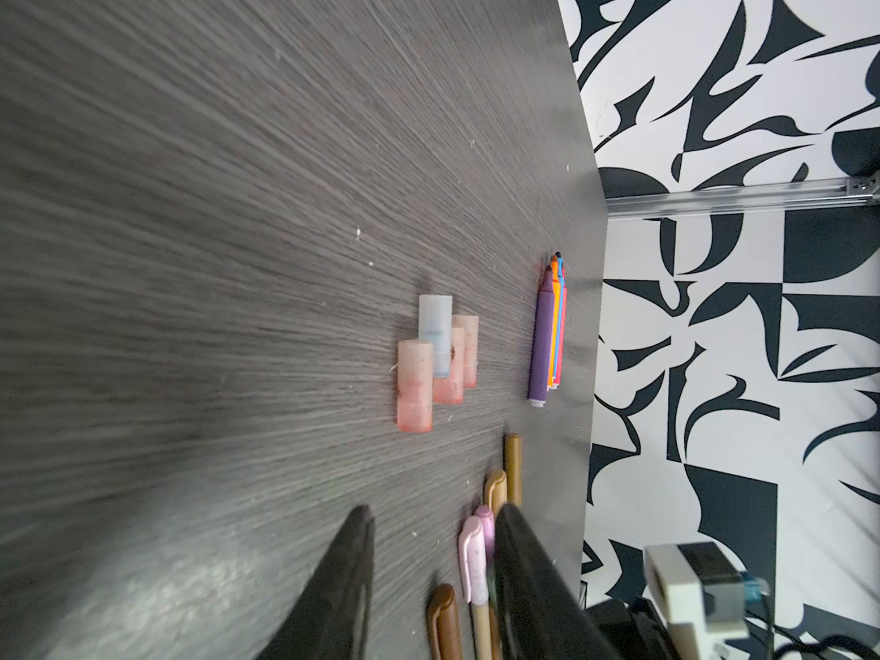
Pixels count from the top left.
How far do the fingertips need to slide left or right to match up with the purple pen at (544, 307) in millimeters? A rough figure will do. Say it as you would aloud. one hundred nine millimetres to the right
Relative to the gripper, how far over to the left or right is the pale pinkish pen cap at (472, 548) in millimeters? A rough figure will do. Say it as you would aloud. twenty-six millimetres to the right
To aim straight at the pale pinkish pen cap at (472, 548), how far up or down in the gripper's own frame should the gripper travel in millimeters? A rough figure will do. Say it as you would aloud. one hundred thirty-six millimetres down
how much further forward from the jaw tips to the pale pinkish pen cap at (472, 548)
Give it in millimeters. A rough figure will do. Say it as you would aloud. eighty-five millimetres
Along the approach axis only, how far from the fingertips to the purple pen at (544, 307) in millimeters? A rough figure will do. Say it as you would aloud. two hundred fifty-six millimetres
